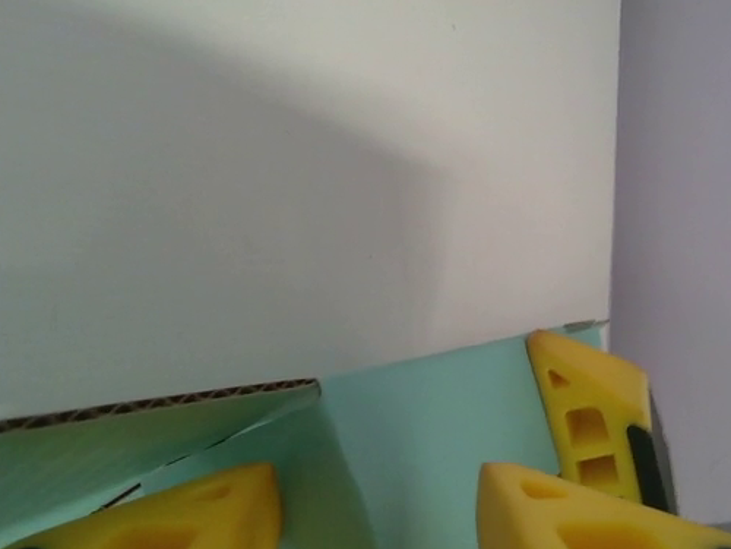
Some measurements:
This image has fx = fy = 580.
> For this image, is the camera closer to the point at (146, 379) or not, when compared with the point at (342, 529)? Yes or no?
No.
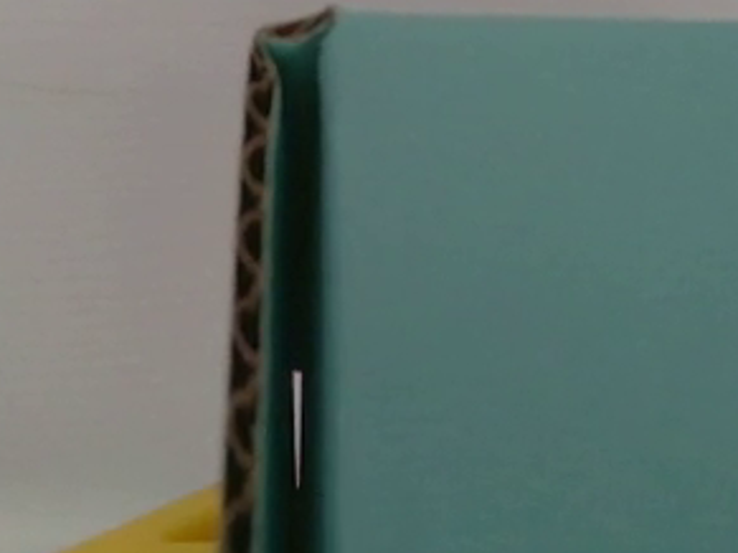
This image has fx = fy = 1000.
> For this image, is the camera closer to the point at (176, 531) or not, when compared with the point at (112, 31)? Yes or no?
Yes.
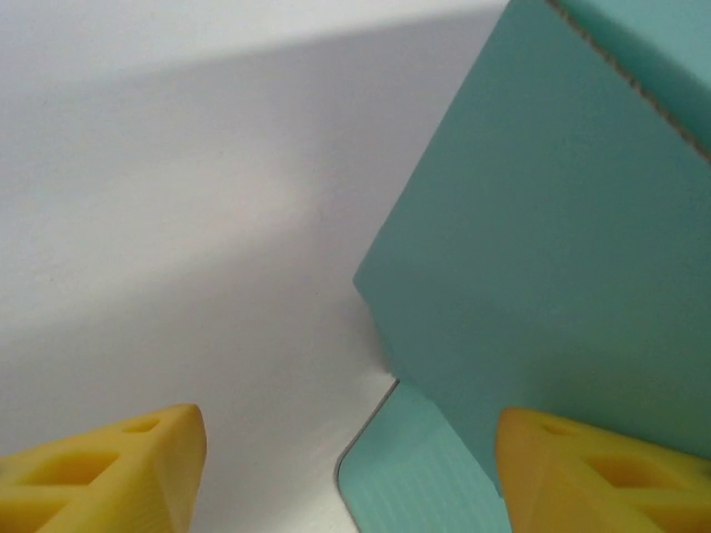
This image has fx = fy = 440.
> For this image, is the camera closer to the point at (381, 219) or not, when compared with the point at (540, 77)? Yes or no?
No.
